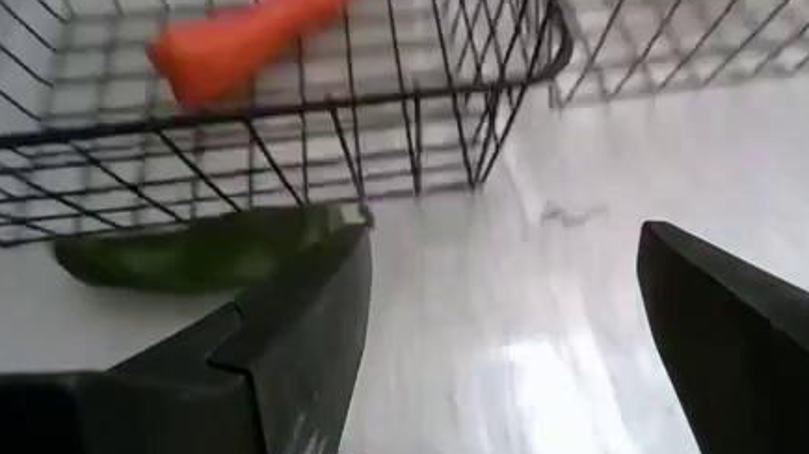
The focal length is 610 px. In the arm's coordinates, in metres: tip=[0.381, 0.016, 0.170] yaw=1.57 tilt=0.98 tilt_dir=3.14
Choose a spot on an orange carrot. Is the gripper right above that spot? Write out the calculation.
Orange carrot: pixel (209, 53)
Spot straight below the gripper: (469, 439)
Gap right in the image ~ -0.137 m
Gap up in the image ~ 0.178 m
Image right, in the arm's axes = (cos(yaw), sin(yaw)) = (cos(1.57), sin(1.57)) = (0.001, 1.000)
Image up, in the arm's axes = (-sin(yaw), cos(yaw)) = (-1.000, 0.001)
Move = gap right * image right + gap up * image up = -0.137 * (0.001, 1.000) + 0.178 * (-1.000, 0.001) = (-0.178, -0.137) m
New position = tip + move = (0.381, 0.016) + (-0.178, -0.137) = (0.203, -0.121) m
Length of the move = sqrt((-0.178)**2 + (-0.137)**2) = 0.225 m
Lined up (within 0.02 m)? 0.225 >= 0.02, so no
